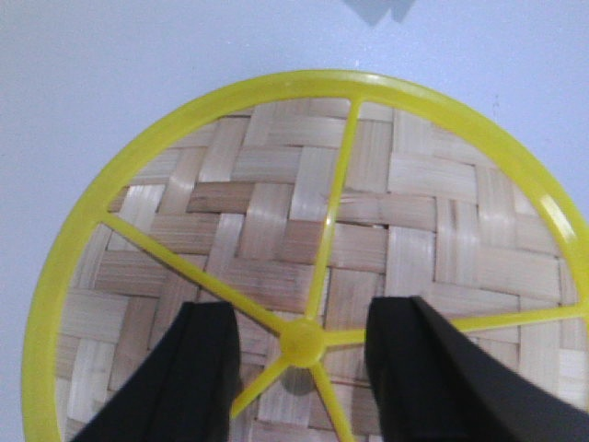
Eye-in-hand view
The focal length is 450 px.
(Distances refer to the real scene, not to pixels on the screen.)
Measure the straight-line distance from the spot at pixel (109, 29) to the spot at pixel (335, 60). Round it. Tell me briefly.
About 18 centimeters.
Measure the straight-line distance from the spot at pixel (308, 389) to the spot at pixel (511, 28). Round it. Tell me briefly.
About 32 centimeters.
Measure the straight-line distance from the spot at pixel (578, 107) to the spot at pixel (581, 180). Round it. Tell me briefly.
About 5 centimeters.
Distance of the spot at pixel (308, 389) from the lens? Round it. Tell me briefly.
Depth: 14 centimeters.
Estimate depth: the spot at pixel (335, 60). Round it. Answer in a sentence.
The camera is 34 centimeters from the spot at pixel (335, 60).
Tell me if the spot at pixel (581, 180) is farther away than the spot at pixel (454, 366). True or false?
True
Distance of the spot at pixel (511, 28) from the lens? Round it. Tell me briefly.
Around 34 centimeters.
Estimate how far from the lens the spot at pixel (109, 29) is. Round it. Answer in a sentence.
The depth is 36 centimeters.
